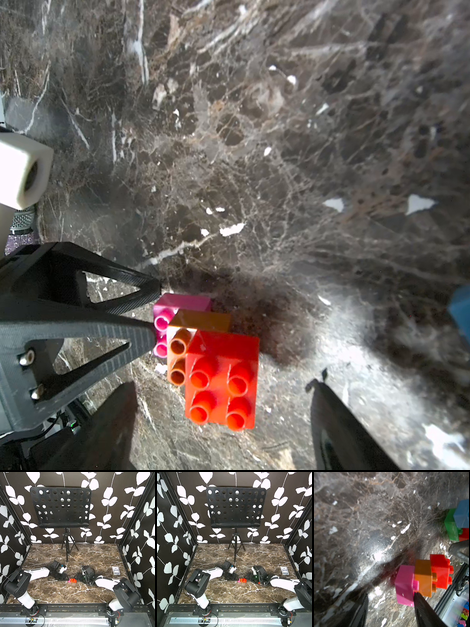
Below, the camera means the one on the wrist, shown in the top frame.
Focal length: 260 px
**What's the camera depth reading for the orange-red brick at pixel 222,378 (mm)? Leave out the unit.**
119

